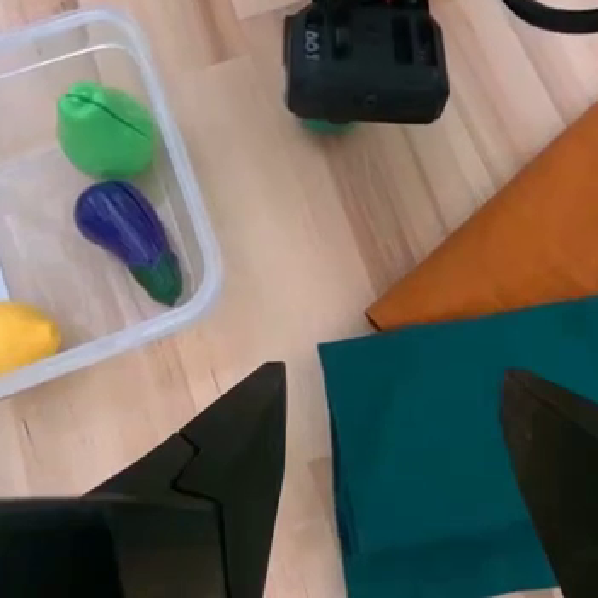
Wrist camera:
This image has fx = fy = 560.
(1) Tell me the width of the purple eggplant in the real world. A rough figure will do. Reply in plain English.
Solution: About 29 mm.
(2) What's the span of the purple eggplant along its longest direction? A rough figure will do. Reply in plain English.
Solution: close to 65 mm
(3) What's the spatial distance between the yellow lemon near (x=5, y=336) and the purple eggplant near (x=120, y=224)? A rough figure will do. Reply in plain English.
Solution: My estimate is 75 mm.
